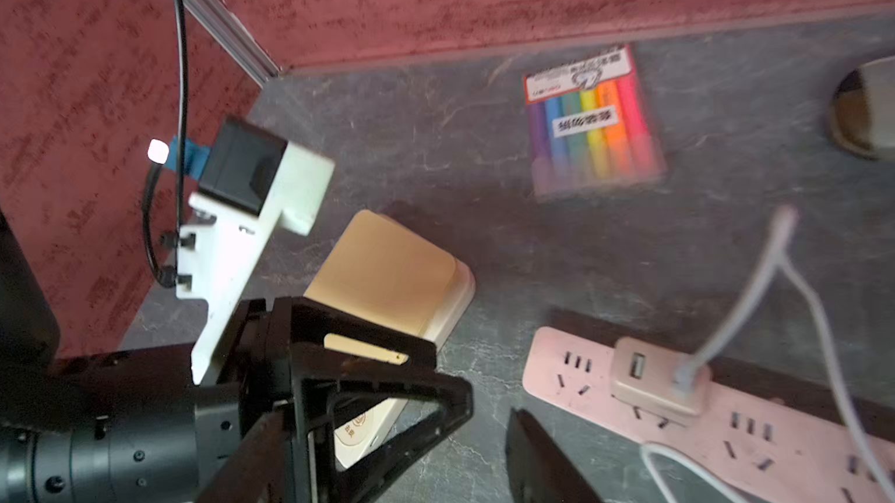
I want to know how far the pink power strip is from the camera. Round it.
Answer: 0.20 m.
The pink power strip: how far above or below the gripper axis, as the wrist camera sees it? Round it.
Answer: Down: 0.10 m.
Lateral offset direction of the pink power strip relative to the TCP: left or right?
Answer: Right.
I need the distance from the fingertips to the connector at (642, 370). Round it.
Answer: 0.17 m.
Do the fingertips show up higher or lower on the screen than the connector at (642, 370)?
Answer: Lower.
